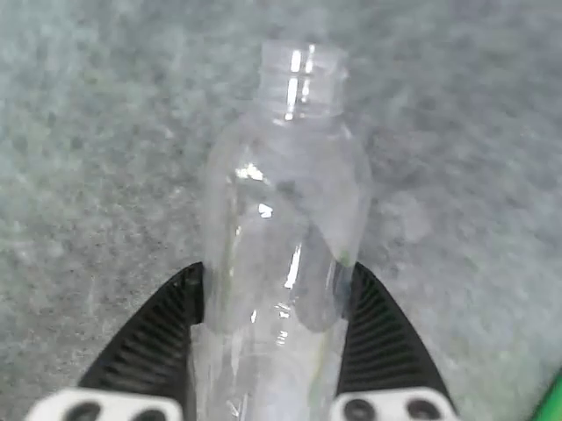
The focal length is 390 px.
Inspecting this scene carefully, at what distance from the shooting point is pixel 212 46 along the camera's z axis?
0.14m

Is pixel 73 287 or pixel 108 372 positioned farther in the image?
pixel 73 287

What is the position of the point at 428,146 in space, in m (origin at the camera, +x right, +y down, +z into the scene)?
(0.055, -0.025, 0.155)

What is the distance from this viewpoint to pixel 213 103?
0.473 feet

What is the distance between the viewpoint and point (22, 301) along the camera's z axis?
0.16 m

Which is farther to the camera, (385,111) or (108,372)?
(385,111)

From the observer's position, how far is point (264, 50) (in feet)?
0.46

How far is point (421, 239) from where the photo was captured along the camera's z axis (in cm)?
16.8

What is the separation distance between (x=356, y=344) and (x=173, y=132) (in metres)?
0.10

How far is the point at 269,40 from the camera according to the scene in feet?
0.46

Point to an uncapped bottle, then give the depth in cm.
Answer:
(284, 229), 14.1 cm

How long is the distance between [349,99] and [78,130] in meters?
0.10

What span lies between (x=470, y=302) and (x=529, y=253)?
0.03 m

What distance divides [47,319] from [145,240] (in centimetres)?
5.6

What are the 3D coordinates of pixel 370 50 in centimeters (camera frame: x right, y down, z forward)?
(2.9, -5.8, 14.3)

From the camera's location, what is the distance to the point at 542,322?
0.609 ft

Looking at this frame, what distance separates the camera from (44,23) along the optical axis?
0.434 ft
